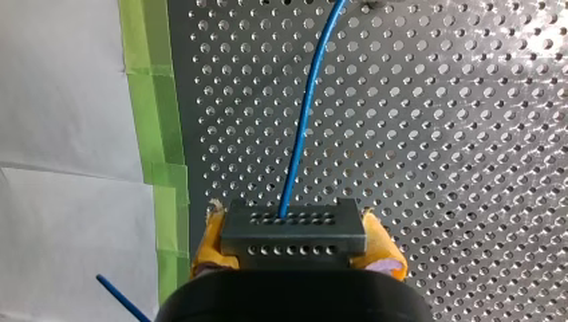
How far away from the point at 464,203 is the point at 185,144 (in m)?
0.288

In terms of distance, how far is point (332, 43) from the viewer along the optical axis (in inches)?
14.44

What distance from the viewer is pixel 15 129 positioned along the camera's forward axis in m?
0.465

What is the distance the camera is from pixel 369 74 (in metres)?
0.371

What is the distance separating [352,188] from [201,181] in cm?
16.2

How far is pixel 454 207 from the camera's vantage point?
398 mm

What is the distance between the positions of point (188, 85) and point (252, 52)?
0.243 feet

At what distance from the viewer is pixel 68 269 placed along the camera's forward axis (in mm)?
528

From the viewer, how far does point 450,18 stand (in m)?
0.344

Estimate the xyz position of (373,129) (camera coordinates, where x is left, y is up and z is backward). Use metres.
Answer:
(-0.084, 0.041, -0.387)

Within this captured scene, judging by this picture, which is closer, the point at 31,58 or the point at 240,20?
the point at 240,20

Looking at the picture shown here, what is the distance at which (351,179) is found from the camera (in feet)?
1.335

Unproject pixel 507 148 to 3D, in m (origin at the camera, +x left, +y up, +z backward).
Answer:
(-0.203, 0.022, -0.371)

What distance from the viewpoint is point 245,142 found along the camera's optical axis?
0.413 m

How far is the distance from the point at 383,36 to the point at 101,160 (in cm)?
32.5

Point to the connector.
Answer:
[292, 232]

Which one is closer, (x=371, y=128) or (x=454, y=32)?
(x=454, y=32)

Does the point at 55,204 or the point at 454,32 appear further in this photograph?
the point at 55,204
